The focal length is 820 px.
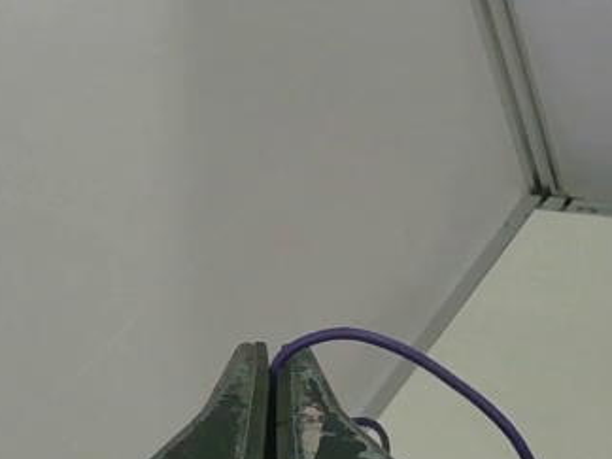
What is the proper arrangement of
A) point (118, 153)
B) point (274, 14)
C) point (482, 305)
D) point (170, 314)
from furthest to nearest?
point (482, 305), point (274, 14), point (170, 314), point (118, 153)

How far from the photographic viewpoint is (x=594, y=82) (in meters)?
0.845

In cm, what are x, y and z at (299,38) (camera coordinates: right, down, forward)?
(-0.6, -15.8, 68.3)

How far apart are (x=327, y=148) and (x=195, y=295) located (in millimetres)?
182

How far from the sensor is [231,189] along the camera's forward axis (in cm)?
64.7

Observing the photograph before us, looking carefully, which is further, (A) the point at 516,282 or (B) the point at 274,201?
(A) the point at 516,282

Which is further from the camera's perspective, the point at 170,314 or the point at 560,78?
the point at 560,78

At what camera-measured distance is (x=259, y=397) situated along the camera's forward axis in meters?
0.112

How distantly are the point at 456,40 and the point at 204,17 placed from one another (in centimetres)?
31.5

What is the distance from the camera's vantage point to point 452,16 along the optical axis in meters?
0.822

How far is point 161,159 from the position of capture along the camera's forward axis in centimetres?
60.0

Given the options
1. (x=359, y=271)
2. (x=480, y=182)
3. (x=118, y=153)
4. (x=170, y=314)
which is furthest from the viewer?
(x=480, y=182)

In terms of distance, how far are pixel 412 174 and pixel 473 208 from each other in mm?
115

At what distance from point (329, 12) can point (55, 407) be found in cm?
39.2

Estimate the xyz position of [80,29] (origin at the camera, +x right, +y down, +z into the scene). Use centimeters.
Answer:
(-15.1, -13.3, 54.4)

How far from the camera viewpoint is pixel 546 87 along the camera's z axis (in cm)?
88.7

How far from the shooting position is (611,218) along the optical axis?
84.6 centimetres

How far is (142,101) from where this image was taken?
1.913 feet

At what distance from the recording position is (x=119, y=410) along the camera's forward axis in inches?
23.29

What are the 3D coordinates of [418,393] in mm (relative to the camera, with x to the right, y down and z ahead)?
(104, 154, 760)

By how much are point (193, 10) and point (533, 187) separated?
51.2 centimetres

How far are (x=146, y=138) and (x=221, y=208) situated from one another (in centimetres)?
8.8

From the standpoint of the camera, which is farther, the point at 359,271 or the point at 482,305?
the point at 482,305
